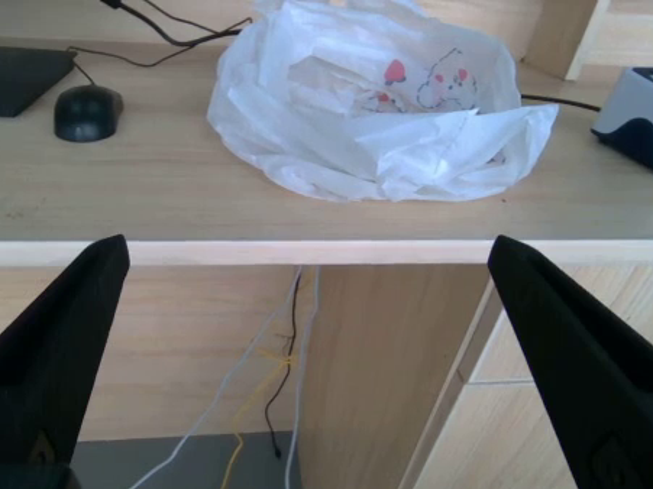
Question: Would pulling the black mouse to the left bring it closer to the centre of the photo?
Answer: no

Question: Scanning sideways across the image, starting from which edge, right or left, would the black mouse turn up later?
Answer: right

